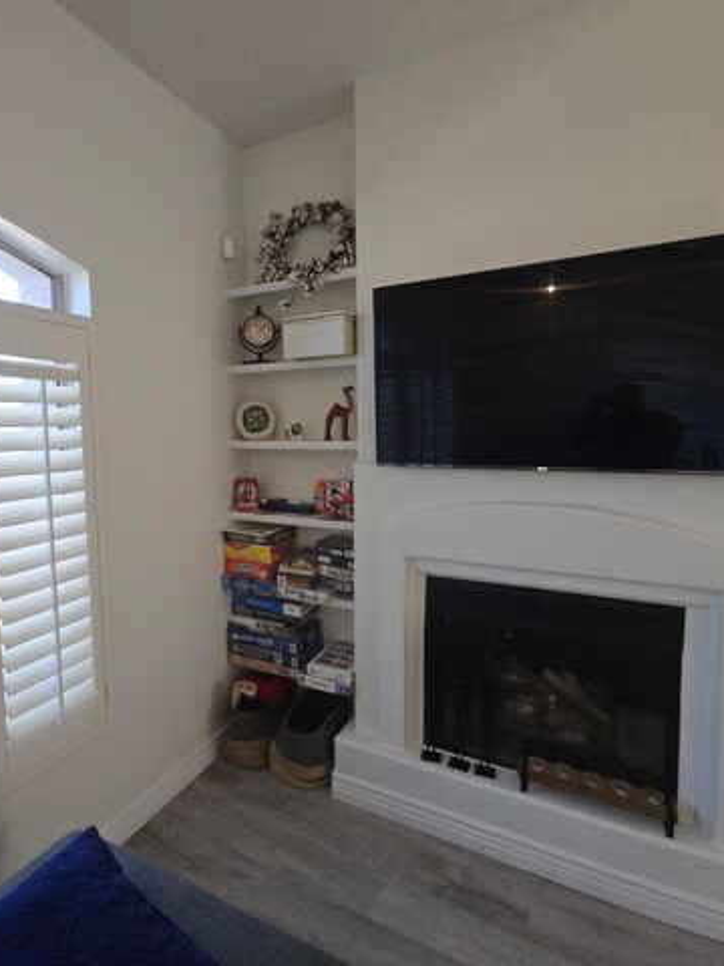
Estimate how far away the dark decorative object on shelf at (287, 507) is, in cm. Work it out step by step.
Edge pixels: (259, 505), (315, 507)
True span ≈ 26.1 cm
Span in pixels = √((315 − 259)² + (507 − 505)²) = 56 px
Focal length ≈ 510 px
Distance = focal length × true span / span in pixels = 510 × 26.1 / 56 = 237.7 cm
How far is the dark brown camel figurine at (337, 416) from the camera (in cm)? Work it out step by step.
Edge pixels: (349, 384), (341, 440)
True span ≈ 24.6 cm
Span in pixels = √((349 − 341)² + (440 − 384)²) = 57 px
Distance = focal length × true span / span in pixels = 510 × 24.6 / 57 = 220.1 cm
